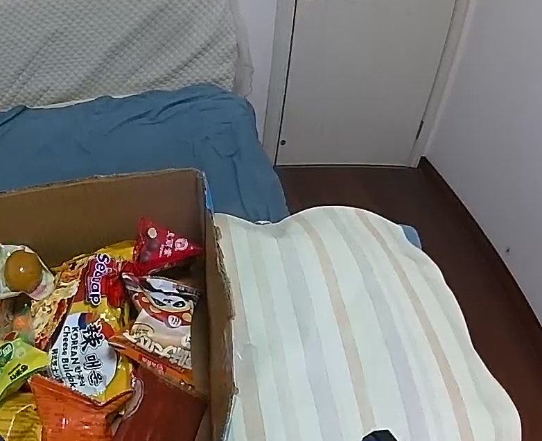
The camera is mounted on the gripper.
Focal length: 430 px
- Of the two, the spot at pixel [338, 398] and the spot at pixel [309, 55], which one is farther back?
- the spot at pixel [309, 55]
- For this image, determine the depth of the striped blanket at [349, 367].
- 36.8 cm
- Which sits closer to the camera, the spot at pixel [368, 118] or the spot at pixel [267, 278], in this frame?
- the spot at pixel [267, 278]
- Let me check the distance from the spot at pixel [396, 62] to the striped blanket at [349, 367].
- 201.1 cm
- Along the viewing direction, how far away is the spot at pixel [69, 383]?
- 30.5 cm
